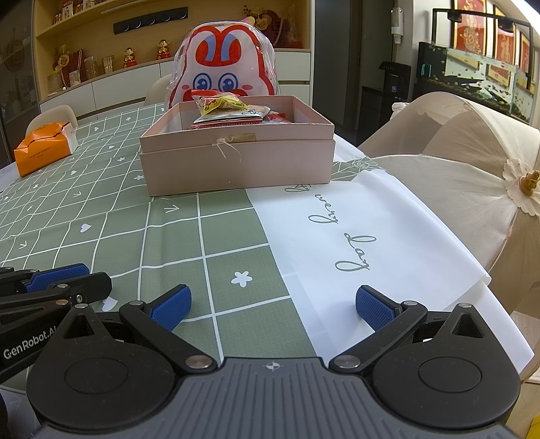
In the depth comparison of point 425,131 and point 138,149, the closer one is point 138,149.
In the depth comparison of point 201,28 and point 83,79, the closer one is point 201,28.
In the depth comparison of point 416,328 and point 83,287, the closer one is point 416,328.
